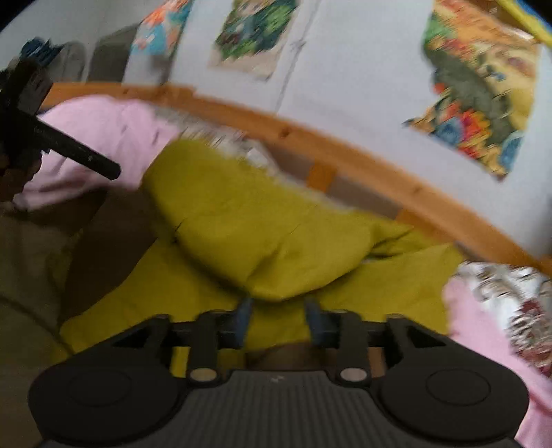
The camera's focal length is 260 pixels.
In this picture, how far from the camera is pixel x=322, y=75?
489 mm
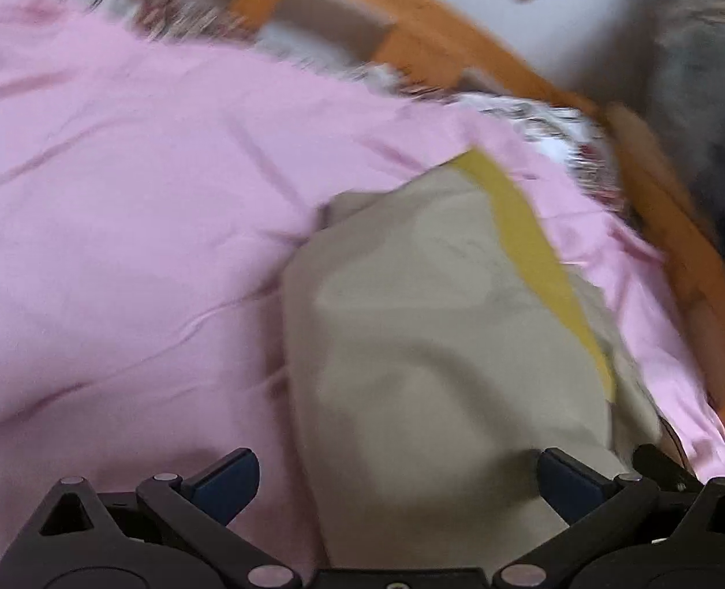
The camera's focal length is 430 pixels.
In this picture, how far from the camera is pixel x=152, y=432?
163 mm
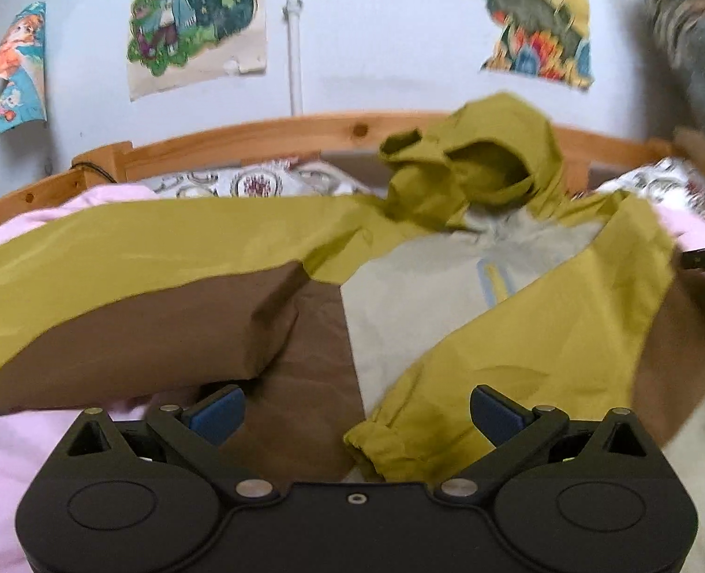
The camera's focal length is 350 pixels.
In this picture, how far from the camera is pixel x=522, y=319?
261 mm
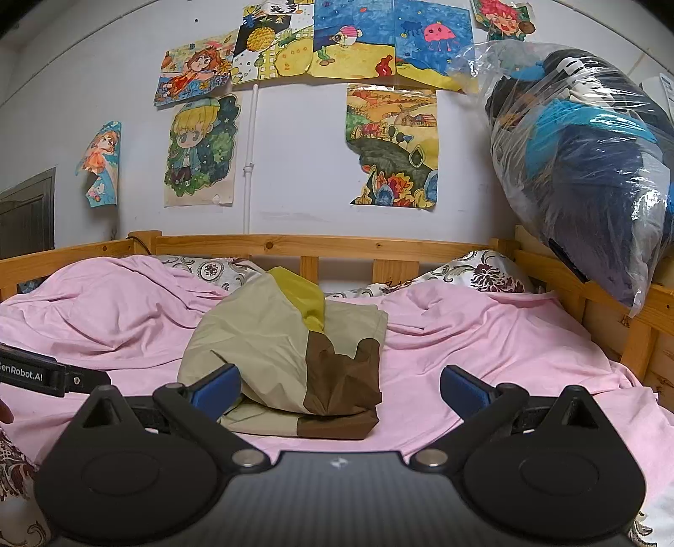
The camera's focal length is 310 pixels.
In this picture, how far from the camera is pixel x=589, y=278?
353 mm
